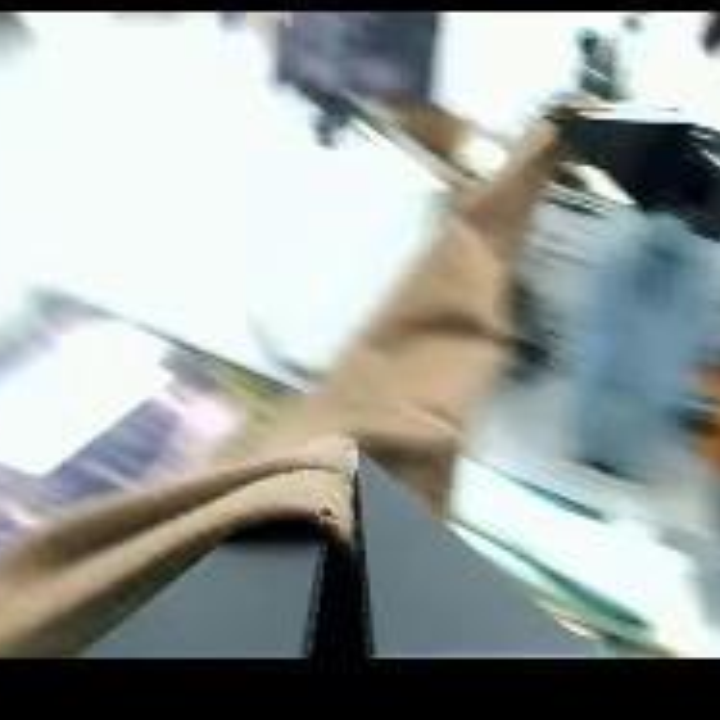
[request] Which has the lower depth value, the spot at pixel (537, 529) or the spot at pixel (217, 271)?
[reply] the spot at pixel (537, 529)
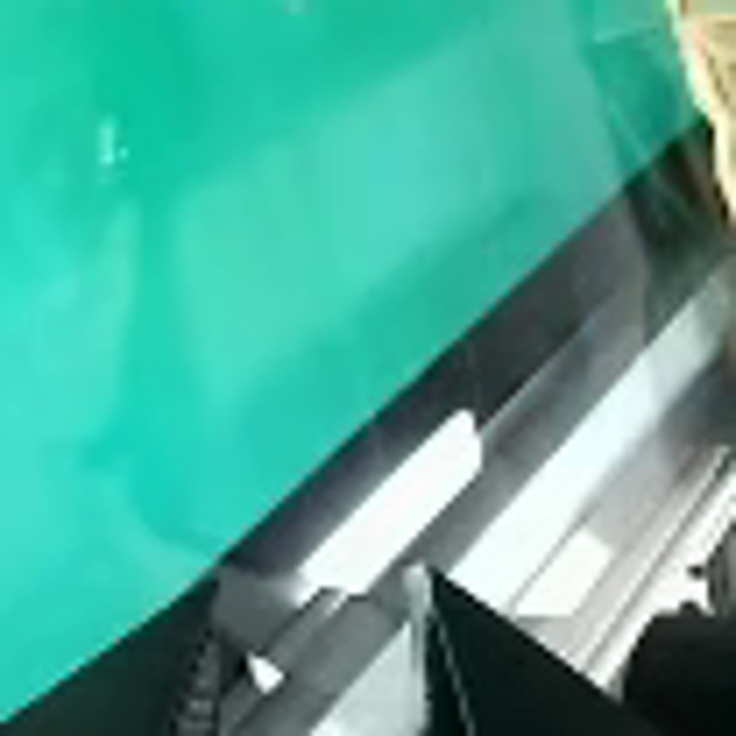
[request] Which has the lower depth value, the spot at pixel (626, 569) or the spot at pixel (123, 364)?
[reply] the spot at pixel (123, 364)
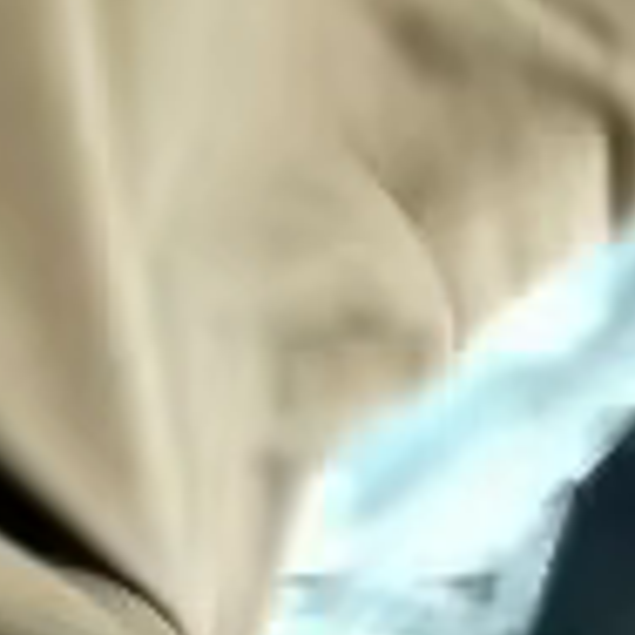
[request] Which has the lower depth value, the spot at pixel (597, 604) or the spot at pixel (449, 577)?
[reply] the spot at pixel (449, 577)
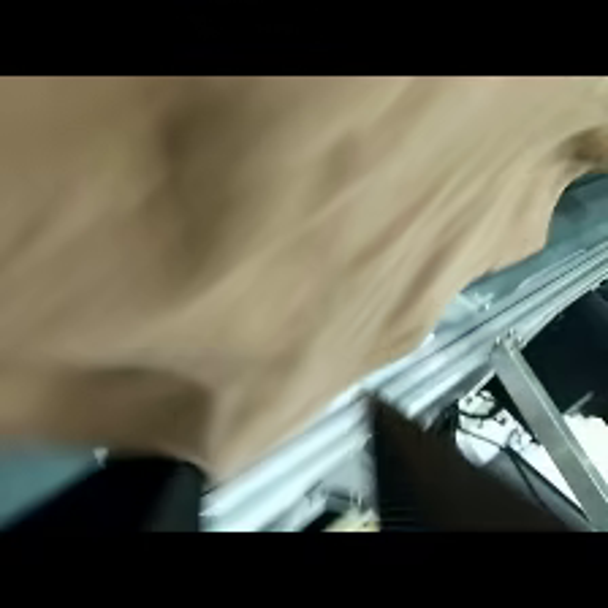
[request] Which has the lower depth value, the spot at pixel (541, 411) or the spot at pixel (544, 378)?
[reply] the spot at pixel (541, 411)
